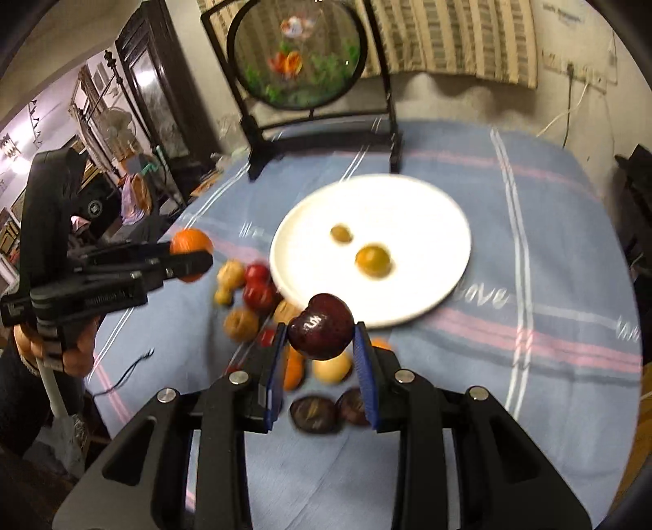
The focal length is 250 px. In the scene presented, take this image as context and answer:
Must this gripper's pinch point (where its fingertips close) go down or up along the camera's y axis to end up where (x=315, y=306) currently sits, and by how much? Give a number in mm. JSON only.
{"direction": "up", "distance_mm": 18}

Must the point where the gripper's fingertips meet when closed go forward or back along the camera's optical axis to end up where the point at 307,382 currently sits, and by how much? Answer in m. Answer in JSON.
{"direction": "forward", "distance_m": 0.113}

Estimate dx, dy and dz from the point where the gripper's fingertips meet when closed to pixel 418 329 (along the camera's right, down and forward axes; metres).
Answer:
(0.099, 0.029, 0.114)

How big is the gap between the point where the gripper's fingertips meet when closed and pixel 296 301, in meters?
0.14

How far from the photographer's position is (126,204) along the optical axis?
1.65 metres

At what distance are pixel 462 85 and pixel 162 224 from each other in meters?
2.21

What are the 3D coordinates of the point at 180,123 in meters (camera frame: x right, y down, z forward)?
(-0.899, -0.899, 1.206)

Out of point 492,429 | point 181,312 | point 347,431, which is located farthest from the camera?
point 181,312

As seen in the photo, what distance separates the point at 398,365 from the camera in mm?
86

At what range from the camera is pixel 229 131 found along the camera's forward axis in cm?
131.5

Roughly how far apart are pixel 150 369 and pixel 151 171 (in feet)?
6.09

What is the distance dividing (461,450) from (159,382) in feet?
1.22

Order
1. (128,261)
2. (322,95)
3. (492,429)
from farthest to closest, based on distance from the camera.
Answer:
(322,95)
(128,261)
(492,429)

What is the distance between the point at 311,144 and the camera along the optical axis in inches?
20.76

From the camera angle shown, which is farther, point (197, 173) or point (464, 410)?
point (197, 173)

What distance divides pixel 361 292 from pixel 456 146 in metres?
0.38

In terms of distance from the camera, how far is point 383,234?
1.098 ft

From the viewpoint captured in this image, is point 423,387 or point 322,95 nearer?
point 423,387

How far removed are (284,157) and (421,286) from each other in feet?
1.63

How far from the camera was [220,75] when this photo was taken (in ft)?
3.51

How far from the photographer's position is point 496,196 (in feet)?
1.03

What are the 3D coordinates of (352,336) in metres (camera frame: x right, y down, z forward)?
(0.014, 0.033, 0.114)

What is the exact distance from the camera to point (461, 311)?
0.24m

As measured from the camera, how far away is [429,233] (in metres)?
0.31

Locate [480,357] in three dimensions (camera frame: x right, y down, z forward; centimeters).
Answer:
(15.7, 9.1, 20.2)

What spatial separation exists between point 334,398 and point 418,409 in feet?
0.62

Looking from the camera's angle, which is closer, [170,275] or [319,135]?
[170,275]
